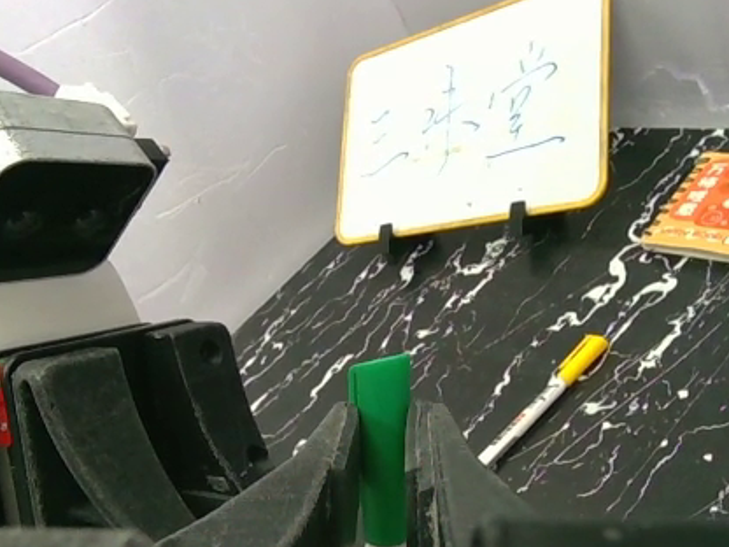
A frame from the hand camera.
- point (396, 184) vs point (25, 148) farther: point (396, 184)
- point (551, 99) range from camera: 59.4 centimetres
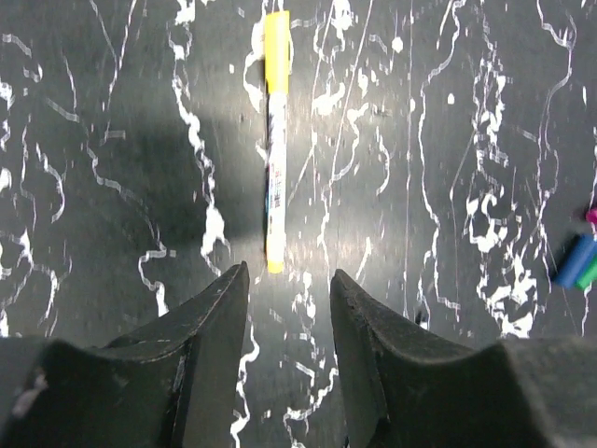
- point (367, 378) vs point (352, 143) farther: point (352, 143)
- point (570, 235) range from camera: 27.2 centimetres
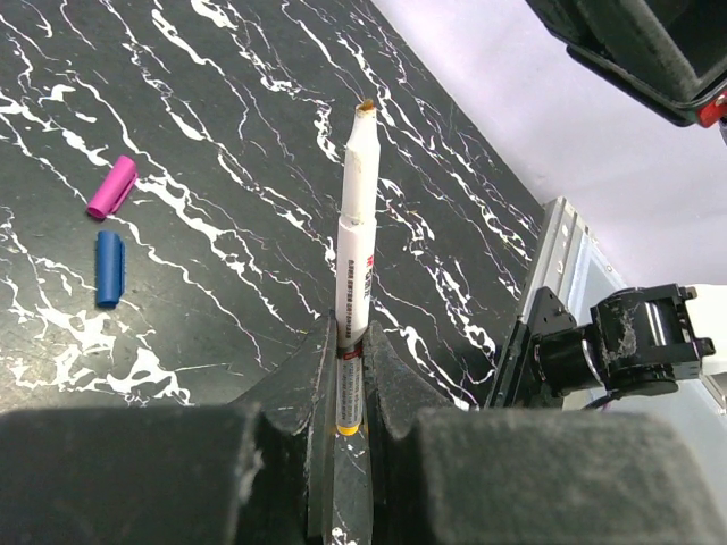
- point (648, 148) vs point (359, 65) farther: point (648, 148)
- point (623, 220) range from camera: 63.3 centimetres
